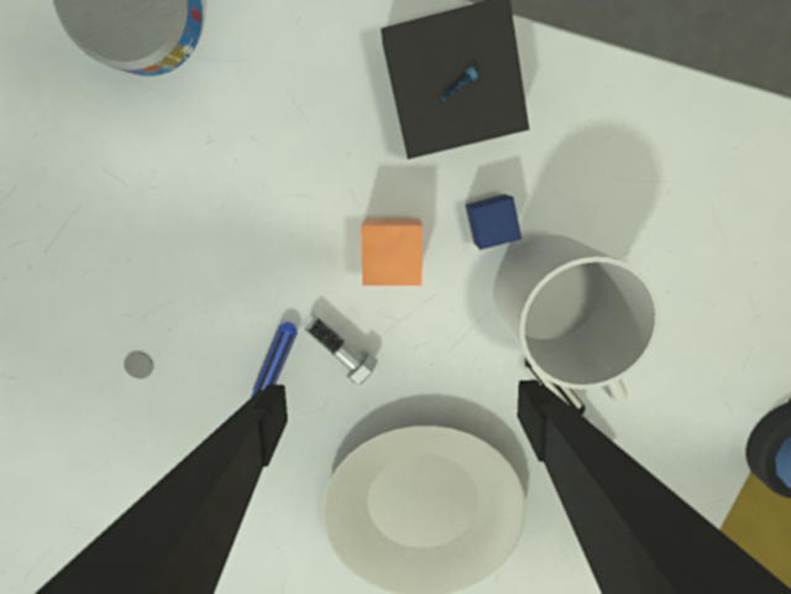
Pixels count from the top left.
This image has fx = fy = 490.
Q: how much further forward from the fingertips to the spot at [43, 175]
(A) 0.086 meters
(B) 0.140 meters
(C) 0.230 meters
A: (C)
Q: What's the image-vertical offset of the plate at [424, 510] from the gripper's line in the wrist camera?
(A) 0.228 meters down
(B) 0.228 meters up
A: (A)
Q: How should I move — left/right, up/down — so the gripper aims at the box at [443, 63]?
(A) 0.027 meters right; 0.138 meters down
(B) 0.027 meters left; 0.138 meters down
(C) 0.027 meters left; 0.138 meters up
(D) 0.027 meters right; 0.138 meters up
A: (D)
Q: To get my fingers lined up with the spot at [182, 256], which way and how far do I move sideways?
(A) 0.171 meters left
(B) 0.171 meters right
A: (A)
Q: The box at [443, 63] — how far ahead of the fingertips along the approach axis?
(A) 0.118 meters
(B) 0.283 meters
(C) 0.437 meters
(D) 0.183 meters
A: (D)
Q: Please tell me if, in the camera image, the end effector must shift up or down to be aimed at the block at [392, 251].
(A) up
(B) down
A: (A)
